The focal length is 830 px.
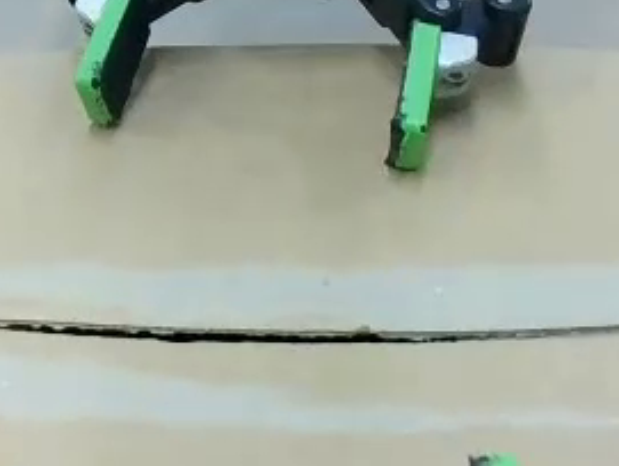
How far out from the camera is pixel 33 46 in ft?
1.567

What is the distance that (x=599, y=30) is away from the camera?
1.593 feet

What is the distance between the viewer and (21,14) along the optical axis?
50.9cm

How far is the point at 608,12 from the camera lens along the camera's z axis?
1.648 ft
